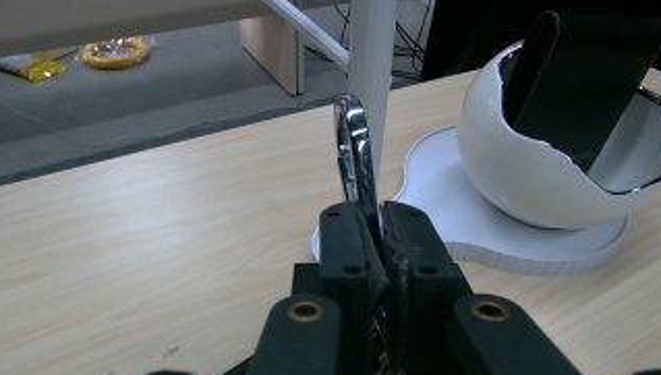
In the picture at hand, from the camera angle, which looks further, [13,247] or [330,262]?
[13,247]

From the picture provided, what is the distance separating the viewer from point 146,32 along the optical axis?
147.3 centimetres

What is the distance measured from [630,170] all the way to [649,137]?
0.98 inches

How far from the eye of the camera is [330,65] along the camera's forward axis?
2.17 meters

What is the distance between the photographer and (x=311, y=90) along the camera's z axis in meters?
1.97

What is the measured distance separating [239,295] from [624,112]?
0.977 ft

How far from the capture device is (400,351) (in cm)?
8.2

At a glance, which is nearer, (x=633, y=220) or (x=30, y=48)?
(x=633, y=220)

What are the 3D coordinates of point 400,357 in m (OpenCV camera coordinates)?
(0.013, 0.031, 0.082)

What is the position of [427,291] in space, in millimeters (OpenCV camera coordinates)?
(17, 18, 77)

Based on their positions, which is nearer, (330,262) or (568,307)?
(330,262)

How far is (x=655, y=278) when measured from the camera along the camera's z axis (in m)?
0.30

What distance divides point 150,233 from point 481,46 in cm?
149.5

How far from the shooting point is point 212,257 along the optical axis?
30.5cm

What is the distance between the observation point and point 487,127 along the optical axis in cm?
28.1

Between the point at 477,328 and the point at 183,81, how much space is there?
6.791 ft

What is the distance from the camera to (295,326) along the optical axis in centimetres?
6.6
